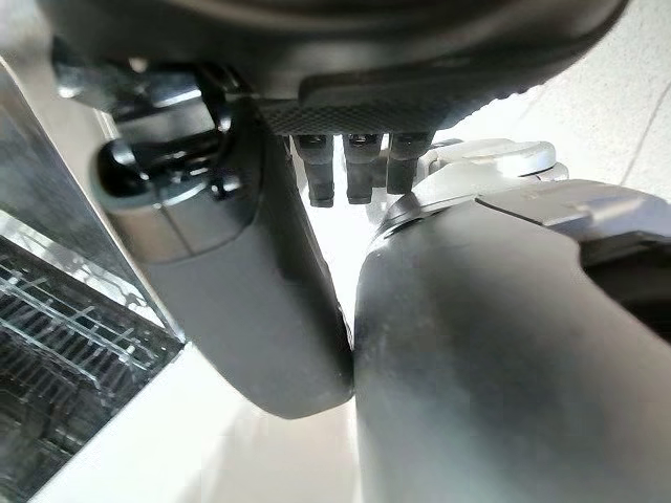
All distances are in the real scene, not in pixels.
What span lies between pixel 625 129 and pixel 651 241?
702 mm

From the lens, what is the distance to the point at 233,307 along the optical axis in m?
0.061

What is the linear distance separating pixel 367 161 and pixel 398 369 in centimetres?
11.7

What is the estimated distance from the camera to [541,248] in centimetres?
6.4

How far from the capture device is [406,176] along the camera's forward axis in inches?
6.74

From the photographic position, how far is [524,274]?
0.060m

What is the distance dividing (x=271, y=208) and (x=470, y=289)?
4.2 cm

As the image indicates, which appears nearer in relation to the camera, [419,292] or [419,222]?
[419,292]

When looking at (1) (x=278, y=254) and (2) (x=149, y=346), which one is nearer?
(1) (x=278, y=254)

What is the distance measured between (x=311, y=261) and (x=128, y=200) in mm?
34

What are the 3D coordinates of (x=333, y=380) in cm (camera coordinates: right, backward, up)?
(0.0, -8.0, -3.0)

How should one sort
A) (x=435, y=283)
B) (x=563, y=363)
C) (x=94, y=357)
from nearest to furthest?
1. (x=563, y=363)
2. (x=435, y=283)
3. (x=94, y=357)

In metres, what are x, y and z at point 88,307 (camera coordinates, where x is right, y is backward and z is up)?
(-0.383, -0.495, -0.071)

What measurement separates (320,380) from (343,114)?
2.35 inches

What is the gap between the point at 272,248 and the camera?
57 millimetres

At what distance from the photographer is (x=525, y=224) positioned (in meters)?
0.073

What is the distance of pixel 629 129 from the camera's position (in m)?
0.546

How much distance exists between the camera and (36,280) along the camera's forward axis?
47.1 centimetres

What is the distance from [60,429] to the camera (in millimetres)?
409

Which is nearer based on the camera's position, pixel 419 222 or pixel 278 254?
pixel 278 254

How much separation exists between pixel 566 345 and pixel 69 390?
1.986 ft

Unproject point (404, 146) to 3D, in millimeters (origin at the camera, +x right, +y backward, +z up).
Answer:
(29, -131, 48)

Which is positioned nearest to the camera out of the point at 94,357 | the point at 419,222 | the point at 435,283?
the point at 435,283
